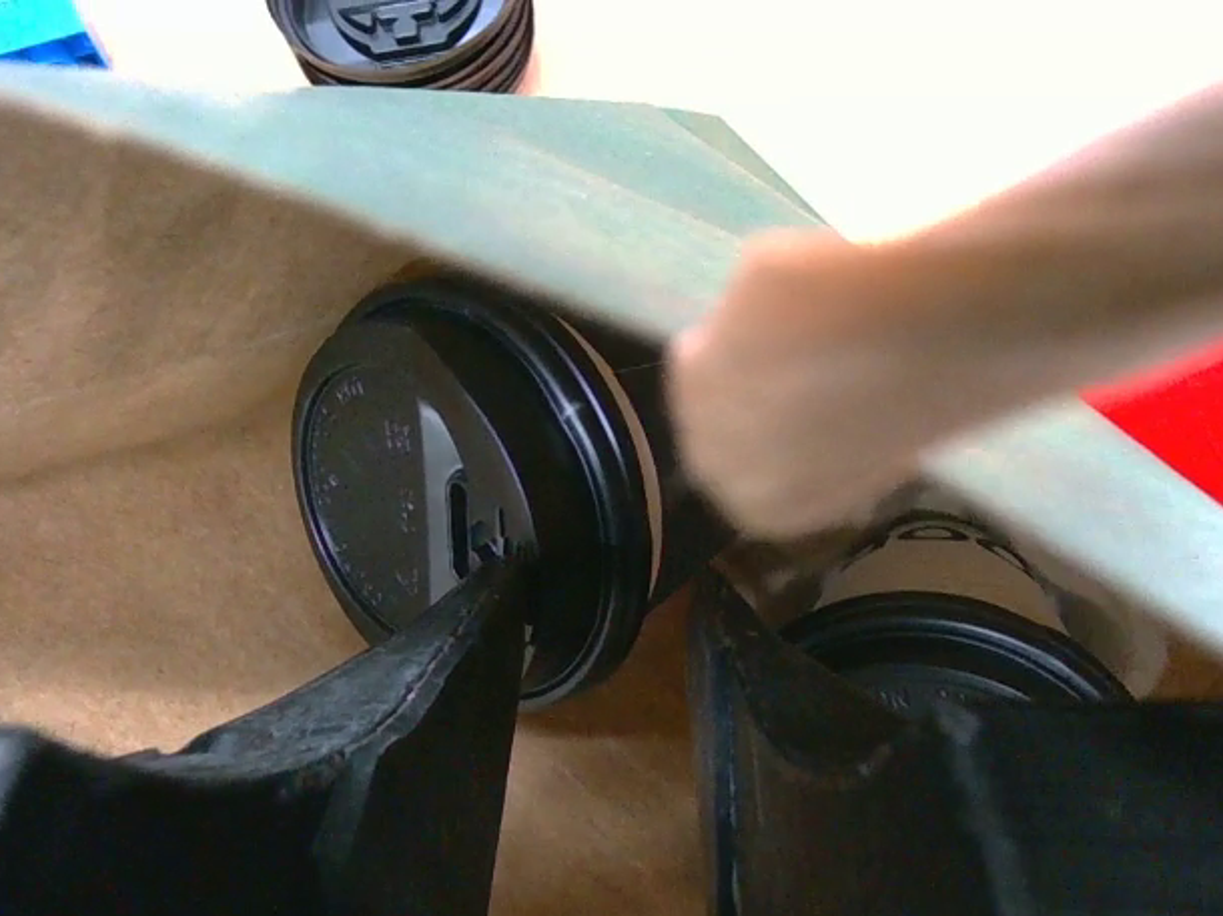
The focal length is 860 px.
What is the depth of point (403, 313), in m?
0.146
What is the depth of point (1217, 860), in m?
0.031
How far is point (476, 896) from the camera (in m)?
0.113
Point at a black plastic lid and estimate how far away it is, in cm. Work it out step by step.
Position in the image: (442, 45)
Edge pixels: (291, 46), (532, 46)
Size in pixels = 532 - 291 = 241 px
Actual size ≈ 8.7 cm
Depth = focal length · actual size / size in pixels = 860 · 8.7 / 241 = 31.0 cm
